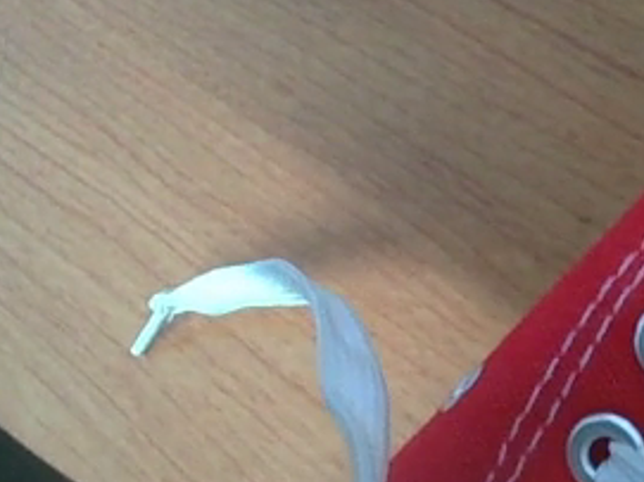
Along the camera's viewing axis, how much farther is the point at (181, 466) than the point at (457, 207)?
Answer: 26mm
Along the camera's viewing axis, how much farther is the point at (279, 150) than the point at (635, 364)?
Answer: 98mm
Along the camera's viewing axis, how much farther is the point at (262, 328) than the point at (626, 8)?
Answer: 33mm
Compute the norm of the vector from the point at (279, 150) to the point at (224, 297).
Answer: 33mm
